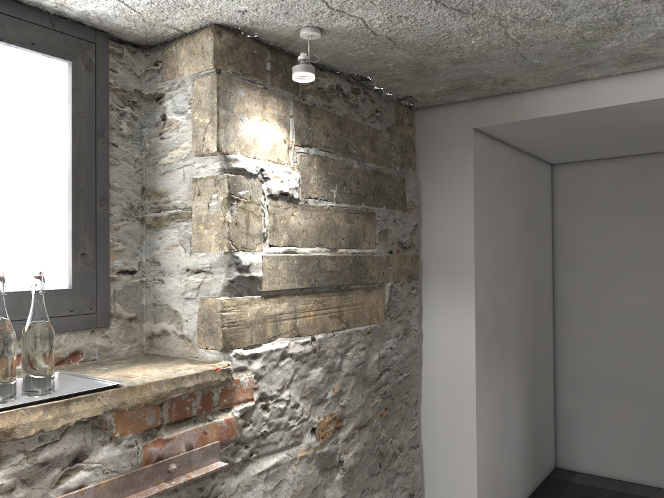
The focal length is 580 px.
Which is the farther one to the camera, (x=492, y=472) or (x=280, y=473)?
(x=492, y=472)

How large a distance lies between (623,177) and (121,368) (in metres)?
3.20

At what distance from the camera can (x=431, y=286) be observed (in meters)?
2.90

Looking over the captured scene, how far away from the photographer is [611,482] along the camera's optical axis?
142 inches

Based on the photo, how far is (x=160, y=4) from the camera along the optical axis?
5.63 ft

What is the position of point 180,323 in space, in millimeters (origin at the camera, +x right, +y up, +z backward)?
(-504, -248, -1934)

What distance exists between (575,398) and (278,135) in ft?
9.32

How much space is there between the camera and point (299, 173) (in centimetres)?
214

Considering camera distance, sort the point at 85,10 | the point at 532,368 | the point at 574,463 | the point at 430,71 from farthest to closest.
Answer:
1. the point at 574,463
2. the point at 532,368
3. the point at 430,71
4. the point at 85,10

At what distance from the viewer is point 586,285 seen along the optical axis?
12.3 feet

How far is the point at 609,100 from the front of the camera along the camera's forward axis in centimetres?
243

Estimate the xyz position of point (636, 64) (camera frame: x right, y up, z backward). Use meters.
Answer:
(1.19, 0.72, -2.28)

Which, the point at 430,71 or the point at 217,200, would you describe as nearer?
the point at 217,200

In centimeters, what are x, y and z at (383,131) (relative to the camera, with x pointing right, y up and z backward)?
(23, 54, -265)

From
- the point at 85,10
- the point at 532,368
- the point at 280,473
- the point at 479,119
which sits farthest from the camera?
the point at 532,368

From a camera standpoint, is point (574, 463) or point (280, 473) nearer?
point (280, 473)

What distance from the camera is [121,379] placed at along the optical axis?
1612 millimetres

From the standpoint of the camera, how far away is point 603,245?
3.70m

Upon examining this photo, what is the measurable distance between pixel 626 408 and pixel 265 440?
2.66 m

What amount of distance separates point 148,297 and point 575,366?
2.90m

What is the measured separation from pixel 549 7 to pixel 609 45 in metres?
0.45

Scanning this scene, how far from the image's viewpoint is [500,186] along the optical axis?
3075 millimetres

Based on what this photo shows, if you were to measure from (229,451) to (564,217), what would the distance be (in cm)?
287
